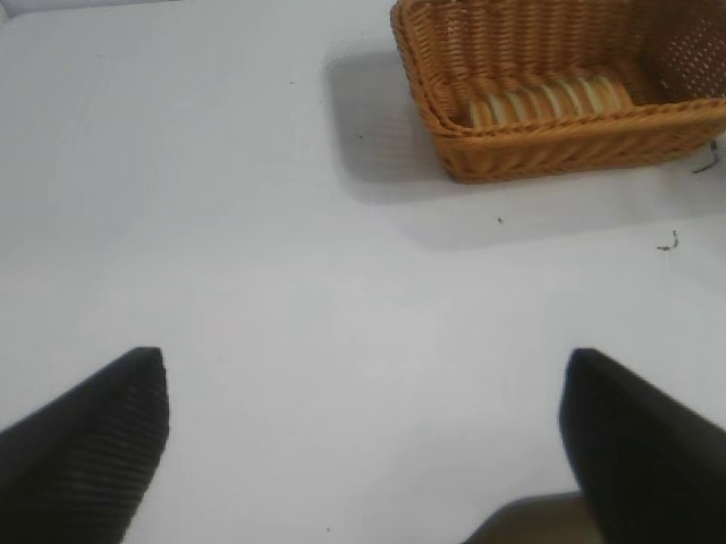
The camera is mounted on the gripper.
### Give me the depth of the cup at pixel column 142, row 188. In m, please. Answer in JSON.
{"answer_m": null}

### Which is more close to camera, the spot at column 680, row 481 or the basket at pixel column 567, row 141? Answer in JSON.
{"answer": "spot at column 680, row 481"}

